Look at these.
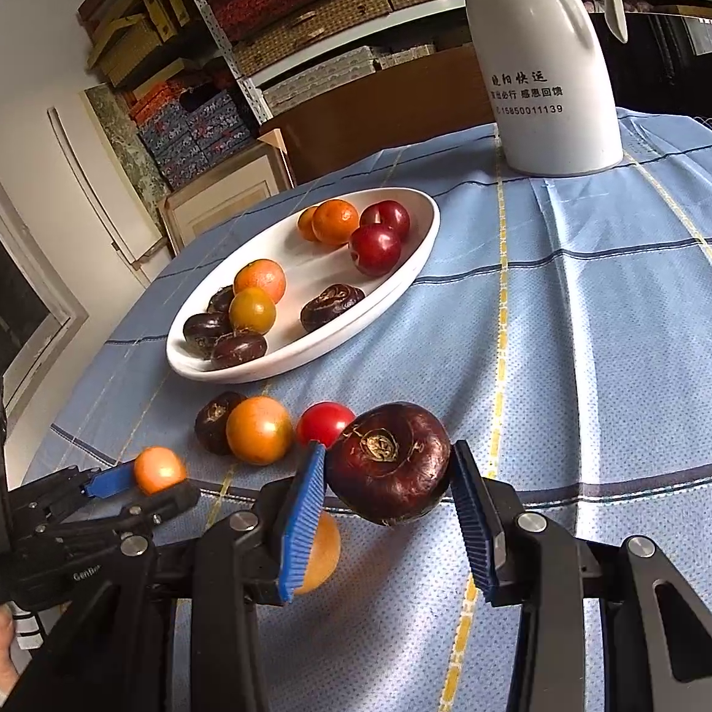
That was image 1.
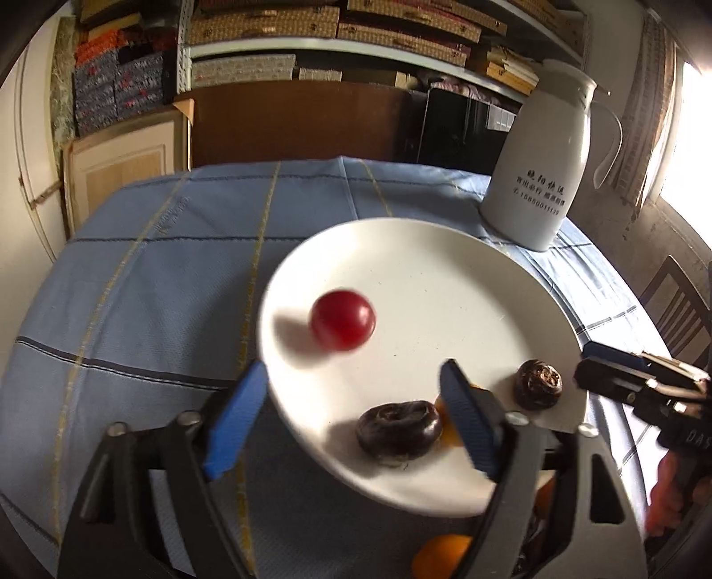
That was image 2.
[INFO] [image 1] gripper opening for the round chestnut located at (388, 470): 40 mm
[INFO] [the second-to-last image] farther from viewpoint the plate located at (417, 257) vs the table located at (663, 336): the plate
